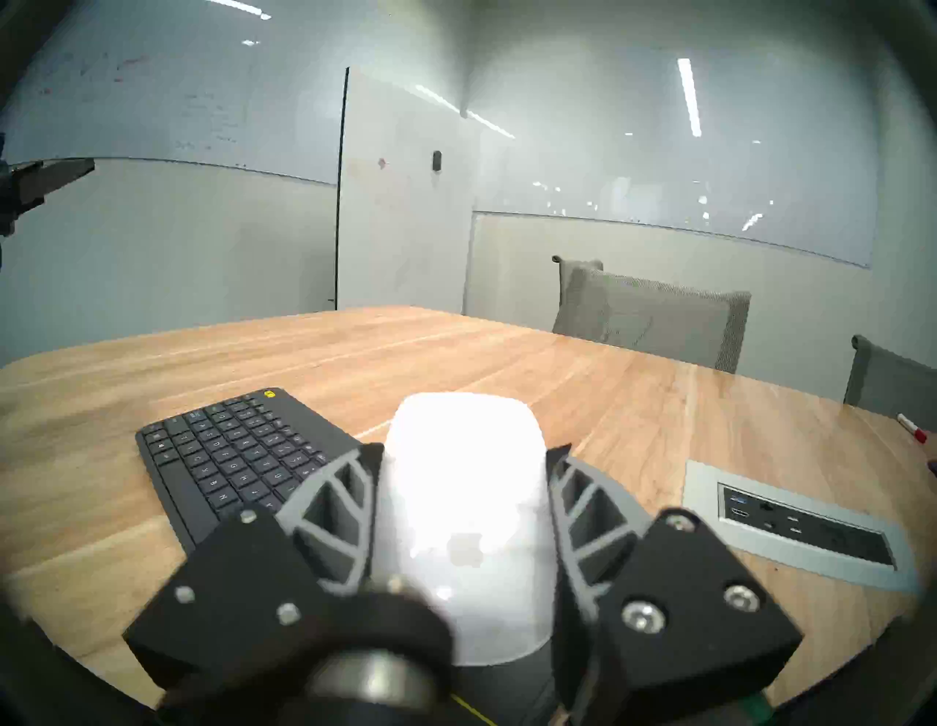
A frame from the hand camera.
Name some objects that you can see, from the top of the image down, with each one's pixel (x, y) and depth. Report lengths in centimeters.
- whiteboard: [753, 119]; 175.7 cm
- whiteboard: [408, 160]; 214.4 cm
- gray mesh chair: [705, 328]; 79.5 cm
- black keyboard: [204, 465]; 23.0 cm

